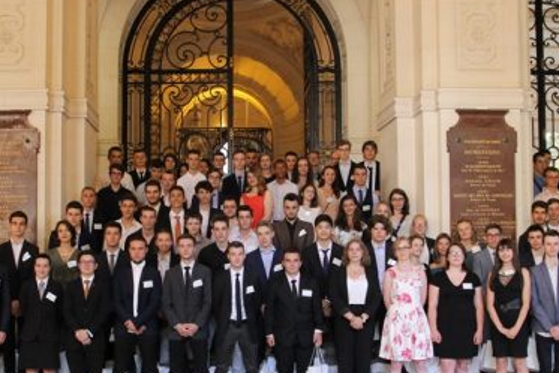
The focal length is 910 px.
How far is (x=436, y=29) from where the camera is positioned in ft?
32.1

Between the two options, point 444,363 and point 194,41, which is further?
point 194,41

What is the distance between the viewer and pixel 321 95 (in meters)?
13.6

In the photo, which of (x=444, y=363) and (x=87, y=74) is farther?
(x=87, y=74)

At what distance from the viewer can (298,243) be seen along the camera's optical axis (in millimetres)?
8162

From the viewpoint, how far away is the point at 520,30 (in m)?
9.77

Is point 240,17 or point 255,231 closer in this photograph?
point 255,231

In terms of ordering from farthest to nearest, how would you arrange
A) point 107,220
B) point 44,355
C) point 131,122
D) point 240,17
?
point 240,17 > point 131,122 > point 107,220 > point 44,355

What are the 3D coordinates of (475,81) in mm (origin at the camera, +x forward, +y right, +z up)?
(9666, 2083, 1112)

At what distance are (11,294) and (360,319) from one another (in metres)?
2.88

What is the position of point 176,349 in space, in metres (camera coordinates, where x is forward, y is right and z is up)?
(7.26, -0.83, -1.31)

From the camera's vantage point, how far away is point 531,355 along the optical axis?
7.51 m

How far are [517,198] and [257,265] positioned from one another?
3432 millimetres

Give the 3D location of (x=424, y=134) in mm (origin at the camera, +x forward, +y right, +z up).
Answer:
(9665, 1545, 556)

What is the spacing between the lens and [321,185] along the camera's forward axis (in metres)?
9.34

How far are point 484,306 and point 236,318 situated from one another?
81.7 inches

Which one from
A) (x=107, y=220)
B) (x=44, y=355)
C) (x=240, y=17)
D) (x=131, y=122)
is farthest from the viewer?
(x=240, y=17)

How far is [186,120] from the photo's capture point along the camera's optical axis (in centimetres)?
1425

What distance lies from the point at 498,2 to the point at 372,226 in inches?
135

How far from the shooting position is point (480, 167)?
959 cm

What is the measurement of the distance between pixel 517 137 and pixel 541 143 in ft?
14.4

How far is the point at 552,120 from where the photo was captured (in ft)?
45.3

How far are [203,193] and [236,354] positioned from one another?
1659 mm
